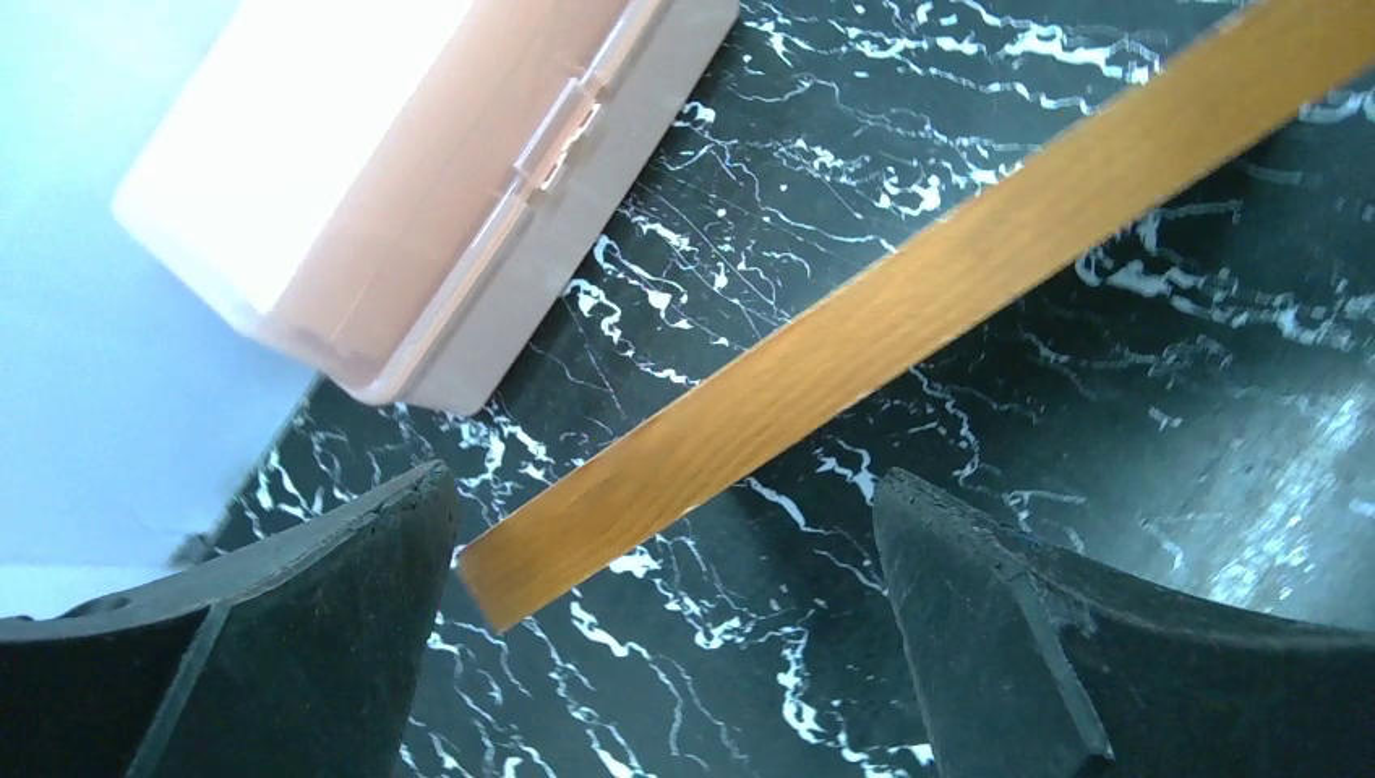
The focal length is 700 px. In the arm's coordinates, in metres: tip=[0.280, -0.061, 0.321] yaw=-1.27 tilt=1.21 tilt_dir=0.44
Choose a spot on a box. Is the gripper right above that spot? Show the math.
Box: pixel (422, 179)
Where the gripper would land: (850, 566)
Offset right in the image ≈ -0.203 m
Offset up in the image ≈ 0.211 m
Image right, in the arm's axes = (cos(yaw), sin(yaw)) = (cos(-1.27), sin(-1.27)) = (0.296, -0.955)
Image up, in the arm's axes = (-sin(yaw), cos(yaw)) = (0.955, 0.296)
Move = offset right × image right + offset up × image up = -0.203 × (0.296, -0.955) + 0.211 × (0.955, 0.296) = (0.141, 0.256) m
Target = tip + move = (0.280, -0.061) + (0.141, 0.256) = (0.421, 0.195) m
Length of the move = √(0.141² + 0.256²) = 0.292 m
Lined up (within 0.02 m)? 0.292 ≥ 0.02, so no
